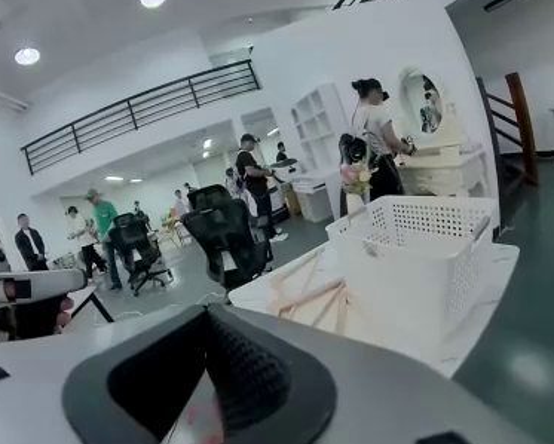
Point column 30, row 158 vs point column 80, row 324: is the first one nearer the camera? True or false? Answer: False
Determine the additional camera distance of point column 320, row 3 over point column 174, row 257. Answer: 0.85 meters
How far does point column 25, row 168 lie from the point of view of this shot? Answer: 3.01 meters
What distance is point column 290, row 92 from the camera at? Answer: 3.71 meters
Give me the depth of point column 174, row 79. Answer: 4.00 meters
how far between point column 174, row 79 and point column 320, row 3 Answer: 4.60 meters
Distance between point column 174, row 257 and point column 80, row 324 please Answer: 2.02 meters
